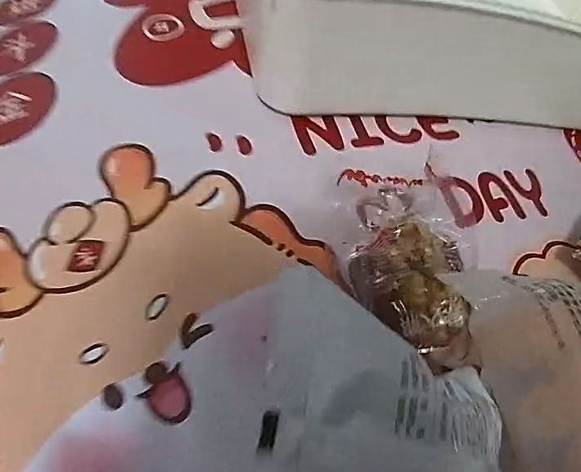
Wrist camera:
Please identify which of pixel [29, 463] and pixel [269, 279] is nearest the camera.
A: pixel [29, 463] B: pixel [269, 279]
A
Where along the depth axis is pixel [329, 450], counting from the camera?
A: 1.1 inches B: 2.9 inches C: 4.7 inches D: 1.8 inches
C
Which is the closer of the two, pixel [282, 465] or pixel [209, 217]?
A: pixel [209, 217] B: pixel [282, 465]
B
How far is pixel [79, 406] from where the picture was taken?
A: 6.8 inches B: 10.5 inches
A
